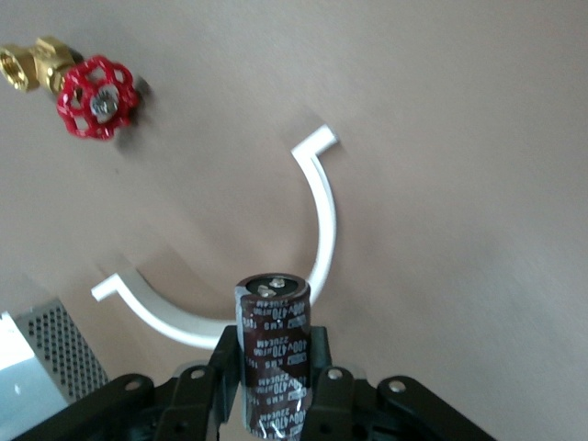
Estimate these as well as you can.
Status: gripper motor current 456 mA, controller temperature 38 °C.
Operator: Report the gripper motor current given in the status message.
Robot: 456 mA
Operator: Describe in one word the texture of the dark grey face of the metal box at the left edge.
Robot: Perforated
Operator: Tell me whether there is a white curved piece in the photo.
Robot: Yes, a white curved piece is lying on the surface.
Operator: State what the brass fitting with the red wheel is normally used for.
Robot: It is a valve used to control or shut off the flow of a fluid through a pipe.
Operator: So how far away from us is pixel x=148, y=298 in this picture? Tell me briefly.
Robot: 25.6 cm, roughly.
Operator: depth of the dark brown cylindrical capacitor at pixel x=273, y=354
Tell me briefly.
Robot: The camera is 13.2 cm from the dark brown cylindrical capacitor at pixel x=273, y=354.
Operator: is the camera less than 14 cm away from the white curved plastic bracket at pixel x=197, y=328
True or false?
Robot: false
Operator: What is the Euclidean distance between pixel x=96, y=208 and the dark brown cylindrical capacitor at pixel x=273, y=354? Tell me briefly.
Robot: It's about 19.9 cm.
